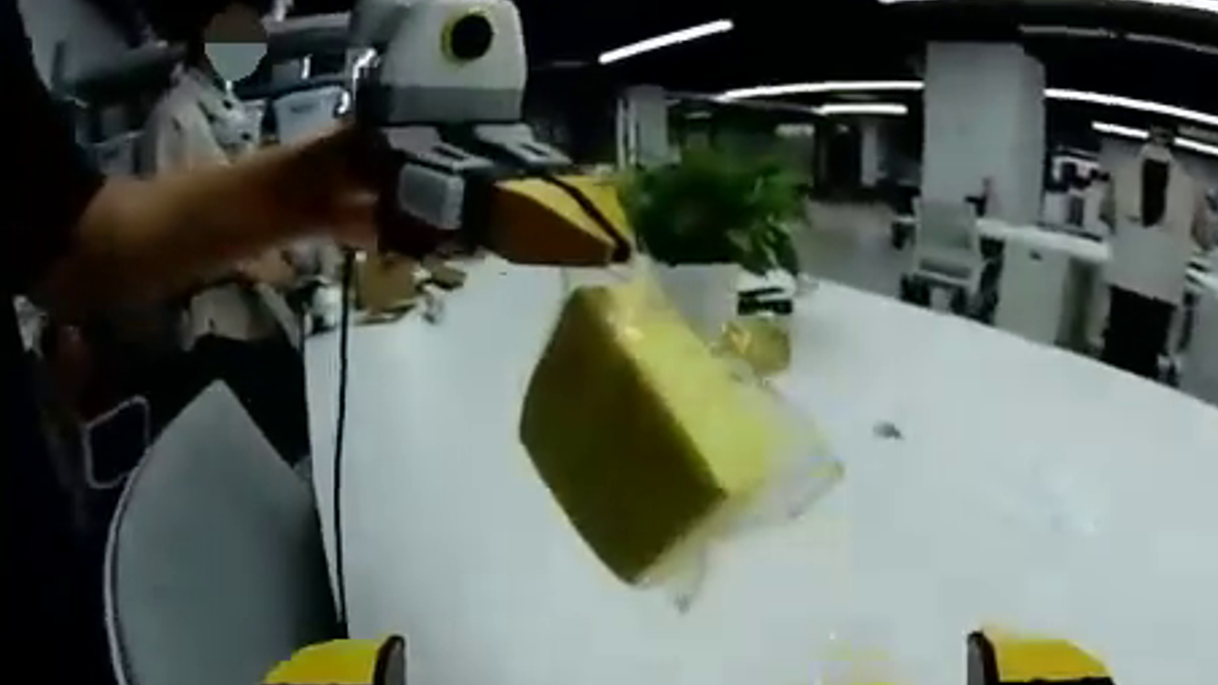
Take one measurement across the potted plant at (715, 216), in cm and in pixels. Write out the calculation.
True size ≈ 23.6 cm
Endpoints: (670, 162), (763, 274)
Size in pixels = √((763 - 670)² + (274 - 162)²) = 146 px
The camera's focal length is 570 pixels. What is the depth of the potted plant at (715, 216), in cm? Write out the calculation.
Distance from the camera = focal length · true size / size in pixels = 570 · 23.6 / 146 = 92.1 cm
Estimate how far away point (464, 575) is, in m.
0.424
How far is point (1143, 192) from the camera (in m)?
1.763
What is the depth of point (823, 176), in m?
5.196
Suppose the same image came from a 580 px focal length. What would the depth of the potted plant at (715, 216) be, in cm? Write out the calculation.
Distance from the camera = focal length · true size / size in pixels = 580 · 23.6 / 146 = 93.8 cm
